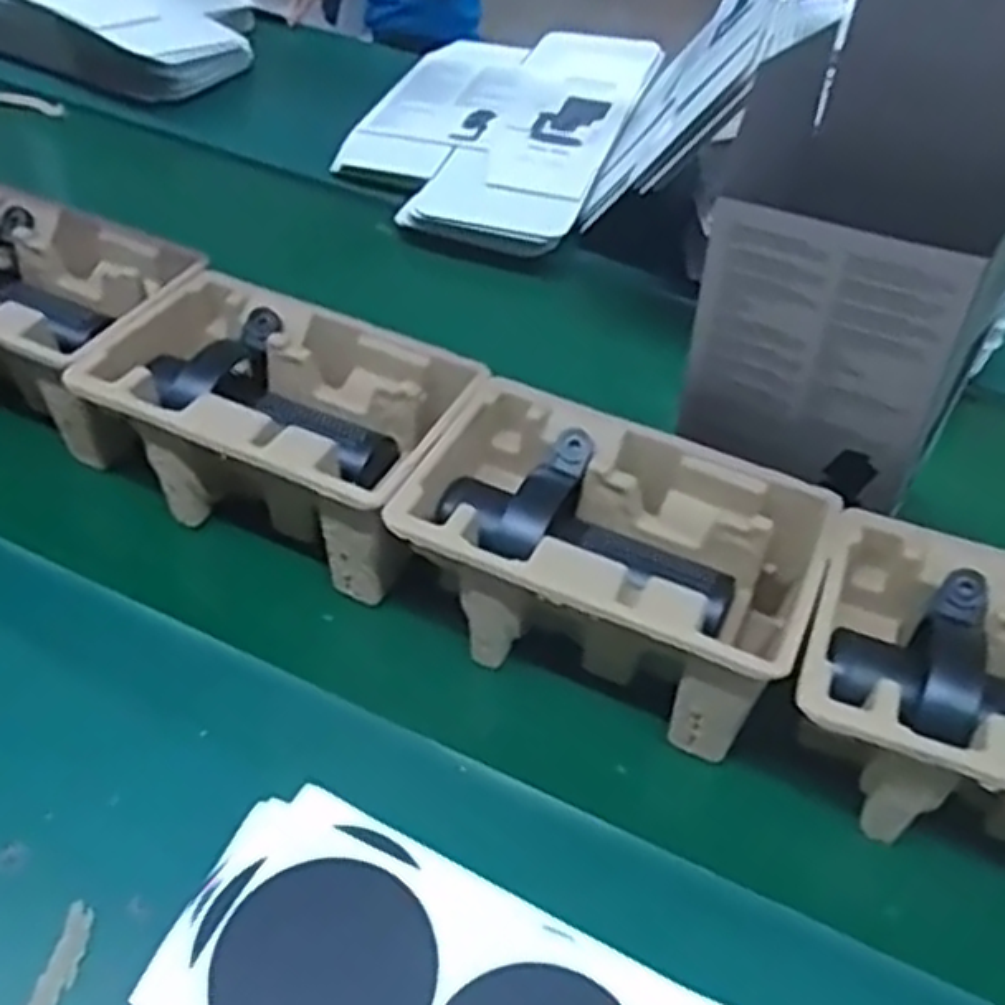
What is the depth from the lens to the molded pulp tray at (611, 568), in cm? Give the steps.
Opposite edges: (405, 479), (802, 646)
Actual span parallel to the image plane ~ 25.6 cm
Span in the image = sqrt((802 - 405)**2 + (646 - 479)**2) = 431 px
Focal length ~ 1000 px
Distance = focal length * actual span / span in the image = 1000 * 25.6 / 431 = 59.4 cm
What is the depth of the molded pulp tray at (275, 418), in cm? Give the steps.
Opposite edges: (64, 373), (381, 513)
Actual span parallel to the image plane ~ 22.9 cm
Span in the image = sqrt((381 - 64)**2 + (513 - 373)**2) = 347 px
Distance = focal length * actual span / span in the image = 1000 * 22.9 / 347 = 66.0 cm
